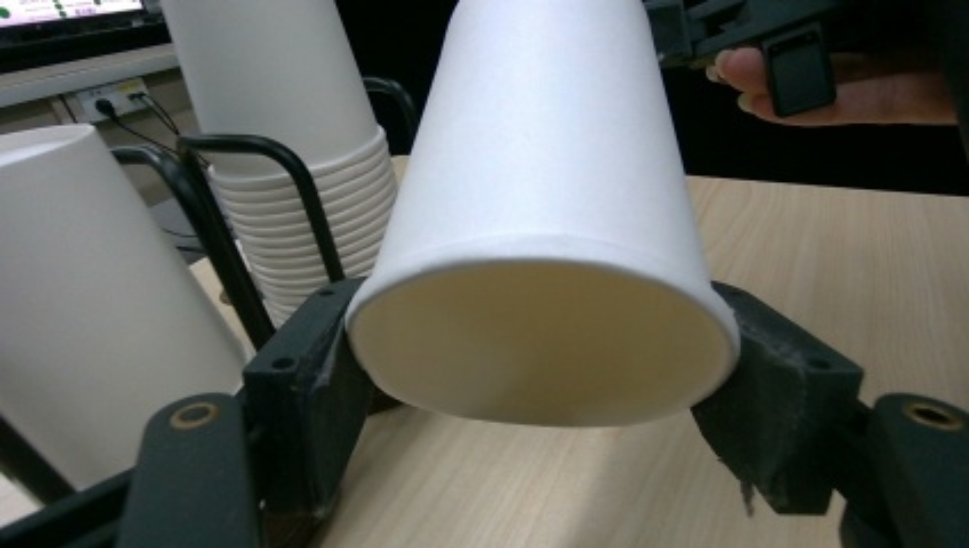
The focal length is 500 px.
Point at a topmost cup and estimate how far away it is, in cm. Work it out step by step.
Location: (273, 83)
Endpoints: (193, 98), (347, 48)
Apparent span = sqrt((347 - 193)^2 + (98 - 48)^2) = 162 px
Real span: about 5.9 cm
Depth = focal length * real span / apparent span = 500 * 5.9 / 162 = 18.2 cm
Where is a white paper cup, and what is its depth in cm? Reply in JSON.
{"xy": [540, 313], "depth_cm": 6.5}
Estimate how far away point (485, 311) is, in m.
0.066
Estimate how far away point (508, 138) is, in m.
0.067
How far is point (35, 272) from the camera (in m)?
0.119
